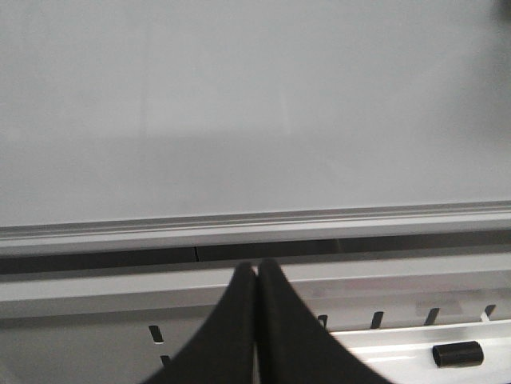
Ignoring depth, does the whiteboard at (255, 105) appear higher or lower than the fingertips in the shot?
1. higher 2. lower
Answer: 1. higher
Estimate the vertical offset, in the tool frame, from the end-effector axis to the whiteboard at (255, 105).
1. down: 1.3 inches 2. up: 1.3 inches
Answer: 2. up: 1.3 inches
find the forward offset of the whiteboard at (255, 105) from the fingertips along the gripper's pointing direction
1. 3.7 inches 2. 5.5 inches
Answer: 2. 5.5 inches
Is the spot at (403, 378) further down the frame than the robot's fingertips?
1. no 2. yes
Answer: 2. yes
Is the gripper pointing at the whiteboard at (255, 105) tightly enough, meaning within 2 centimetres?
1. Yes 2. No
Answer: 2. No
